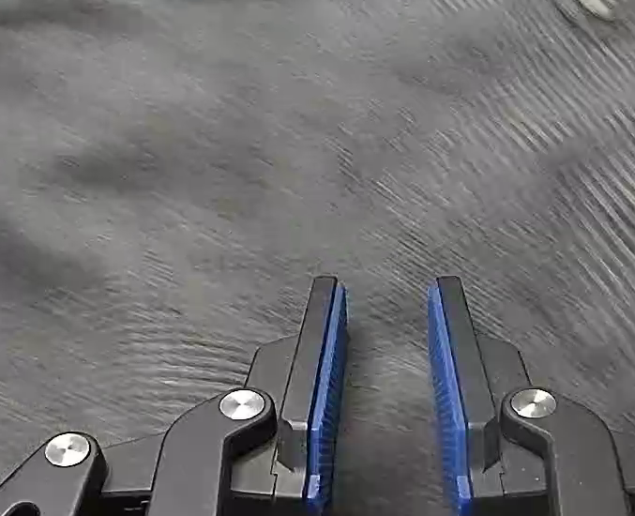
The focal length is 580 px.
Looking at this photo, would you say point 450,141 is nearer to the camera than point 117,326? Return a boolean.
false
How far off is point 373,70 from whoever took this picture?
approx. 165mm
Please report the distance between the lens and the grey knit pants at pixel 258,132.
approx. 153mm
What depth does the camera see point 119,22 at?
approx. 169mm
Depth-wise, point 523,124 or point 509,246: which comes first?
point 509,246
